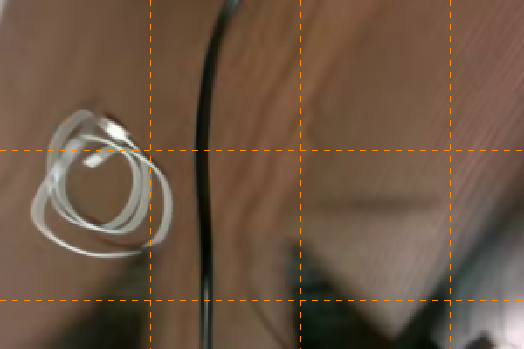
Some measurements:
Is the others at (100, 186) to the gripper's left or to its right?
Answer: left
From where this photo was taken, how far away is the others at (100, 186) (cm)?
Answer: about 34.5 cm
